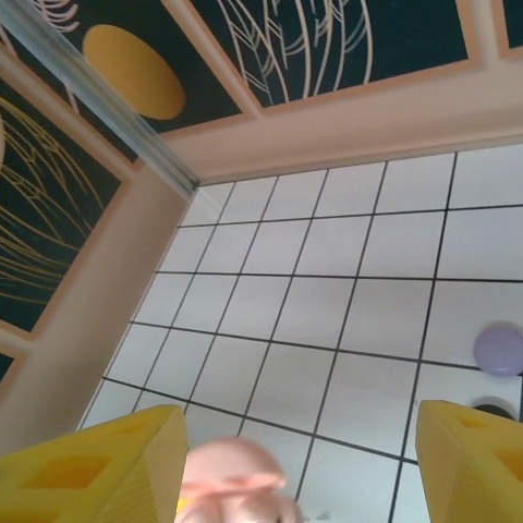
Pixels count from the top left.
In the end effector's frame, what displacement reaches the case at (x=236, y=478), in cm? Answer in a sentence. Reaching the case at (x=236, y=478) means the fingers travel 2 cm to the left, 6 cm down and 3 cm forward.
